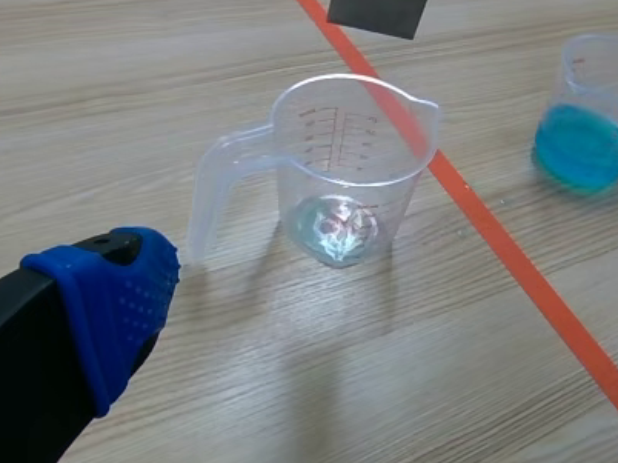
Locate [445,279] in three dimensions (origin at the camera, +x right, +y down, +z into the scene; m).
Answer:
(0.088, 0.031, 0.384)

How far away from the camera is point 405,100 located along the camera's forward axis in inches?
14.06

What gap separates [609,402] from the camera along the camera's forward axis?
33.4 centimetres

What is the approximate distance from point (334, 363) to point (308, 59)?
29.5 cm

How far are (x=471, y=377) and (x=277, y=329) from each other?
11.4 cm

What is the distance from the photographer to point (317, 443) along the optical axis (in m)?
0.31

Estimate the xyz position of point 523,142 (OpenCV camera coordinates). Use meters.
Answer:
(0.177, -0.074, 0.484)

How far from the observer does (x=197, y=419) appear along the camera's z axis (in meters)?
0.31

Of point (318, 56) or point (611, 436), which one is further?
point (318, 56)

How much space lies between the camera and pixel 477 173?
453 millimetres

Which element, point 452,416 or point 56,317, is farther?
point 452,416

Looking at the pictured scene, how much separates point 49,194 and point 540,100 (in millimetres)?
405

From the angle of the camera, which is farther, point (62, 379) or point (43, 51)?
point (43, 51)

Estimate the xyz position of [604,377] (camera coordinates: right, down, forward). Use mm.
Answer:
(176, 87, 343)

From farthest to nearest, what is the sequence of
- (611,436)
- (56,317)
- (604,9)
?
1. (604,9)
2. (611,436)
3. (56,317)

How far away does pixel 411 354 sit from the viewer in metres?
0.35

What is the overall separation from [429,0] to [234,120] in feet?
0.95

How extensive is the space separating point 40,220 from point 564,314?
1.092ft

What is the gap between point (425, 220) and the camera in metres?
0.41

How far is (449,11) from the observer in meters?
0.62

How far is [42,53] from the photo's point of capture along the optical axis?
49.8cm

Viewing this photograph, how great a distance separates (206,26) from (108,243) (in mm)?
489

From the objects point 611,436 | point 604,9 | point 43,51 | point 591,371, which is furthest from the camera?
point 604,9
